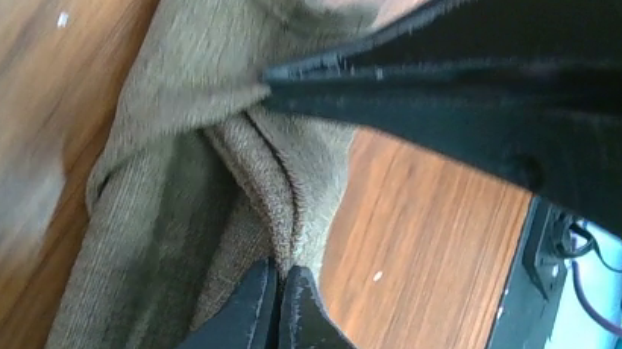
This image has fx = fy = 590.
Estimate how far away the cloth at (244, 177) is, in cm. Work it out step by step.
Actual span ~ 6.5 cm
Opposite edges: (111, 134), (336, 208)
Apparent span = sqrt((336 - 111)**2 + (208 - 134)**2) = 237 px
Distance = focal length * actual span / apparent span = 590 * 6.5 / 237 = 16.2 cm
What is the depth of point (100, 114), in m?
0.15
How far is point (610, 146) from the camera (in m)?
0.09
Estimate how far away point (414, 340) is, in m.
0.30
